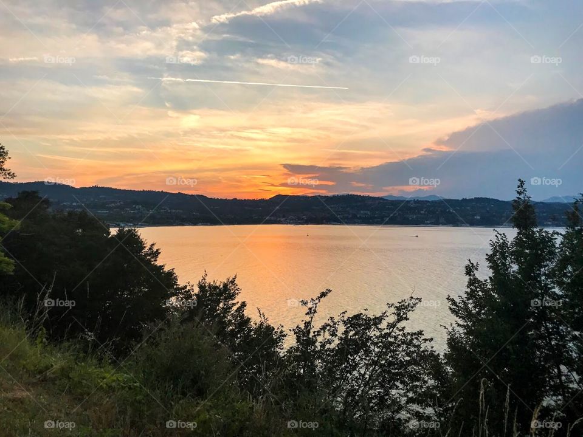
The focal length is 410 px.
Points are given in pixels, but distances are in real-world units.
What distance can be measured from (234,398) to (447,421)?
32.3 ft

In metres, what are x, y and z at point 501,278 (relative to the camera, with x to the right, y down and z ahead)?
(8.27, 2.35, 16.13)

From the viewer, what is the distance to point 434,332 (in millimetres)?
29224

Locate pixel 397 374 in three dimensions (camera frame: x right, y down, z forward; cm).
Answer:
(388, 573, 1502)

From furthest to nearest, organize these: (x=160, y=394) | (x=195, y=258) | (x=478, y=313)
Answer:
1. (x=195, y=258)
2. (x=478, y=313)
3. (x=160, y=394)

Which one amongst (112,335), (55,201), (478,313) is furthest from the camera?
(55,201)

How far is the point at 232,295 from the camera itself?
29.6 m

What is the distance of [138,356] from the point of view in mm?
5498

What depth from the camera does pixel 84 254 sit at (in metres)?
28.6

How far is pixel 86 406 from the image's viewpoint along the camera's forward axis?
14.3ft

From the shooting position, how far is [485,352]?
48.0 ft

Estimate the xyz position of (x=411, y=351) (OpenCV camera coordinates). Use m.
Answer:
(4.69, 5.20, 15.99)

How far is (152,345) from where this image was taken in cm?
585

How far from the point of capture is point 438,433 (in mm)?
11415

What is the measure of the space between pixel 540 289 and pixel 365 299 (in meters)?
25.2

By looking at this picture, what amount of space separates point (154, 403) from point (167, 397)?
149 mm

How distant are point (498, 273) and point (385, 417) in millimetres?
12065

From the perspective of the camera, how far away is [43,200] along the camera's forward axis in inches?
1408

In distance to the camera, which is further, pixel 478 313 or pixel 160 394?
pixel 478 313

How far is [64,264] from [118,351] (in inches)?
373

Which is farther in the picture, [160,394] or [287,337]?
[287,337]

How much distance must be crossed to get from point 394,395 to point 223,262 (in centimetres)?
6223

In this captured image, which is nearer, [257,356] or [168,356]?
[168,356]
